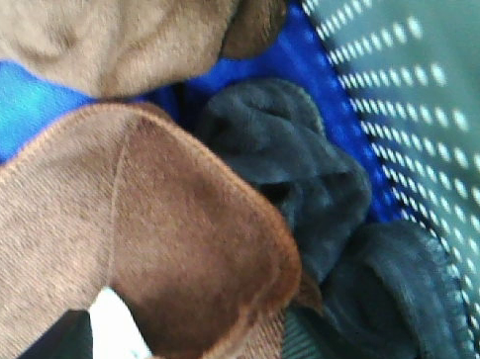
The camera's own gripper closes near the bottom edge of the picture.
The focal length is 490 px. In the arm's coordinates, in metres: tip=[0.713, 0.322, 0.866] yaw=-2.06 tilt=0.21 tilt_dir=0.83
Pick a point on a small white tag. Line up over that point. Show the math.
Small white tag: at (120, 348)
Where the gripper would land: (204, 285)
Gap right in the image ≈ -0.025 m
Gap up in the image ≈ -0.020 m
Image right, in the arm's axes = (cos(yaw), sin(yaw)) = (cos(-2.06), sin(-2.06)) = (-0.470, -0.883)
Image up, in the arm's axes = (-sin(yaw), cos(yaw)) = (0.883, -0.470)
Move = gap right · image right + gap up · image up = -0.025 · (-0.470, -0.883) + (-0.020) · (0.883, -0.470) = (-0.006, 0.031) m
Target = tip + move = (0.713, 0.322) + (-0.006, 0.031) = (0.707, 0.353) m
Length of the move = √((-0.006)² + 0.031²) = 0.032 m
Lined up before moving (within 0.02 m)? 0.032 ≥ 0.02, so no
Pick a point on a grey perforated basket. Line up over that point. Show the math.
Grey perforated basket: at (419, 63)
Where the gripper would land: (204, 285)
Gap right in the image ≈ 0.046 m
Gap up in the image ≈ 0.067 m
Image right, in the arm's axes = (cos(yaw), sin(yaw)) = (cos(-2.06), sin(-2.06)) = (-0.470, -0.883)
Image up, in the arm's axes = (-sin(yaw), cos(yaw)) = (0.883, -0.470)
Move = gap right · image right + gap up · image up = 0.046 · (-0.470, -0.883) + 0.067 · (0.883, -0.470) = (0.038, -0.072) m
Target = tip + move = (0.713, 0.322) + (0.038, -0.072) = (0.751, 0.250) m
Length of the move = √(0.038² + (-0.072)²) = 0.081 m
Lined up before moving (within 0.02 m)? 0.081 ≥ 0.02, so no
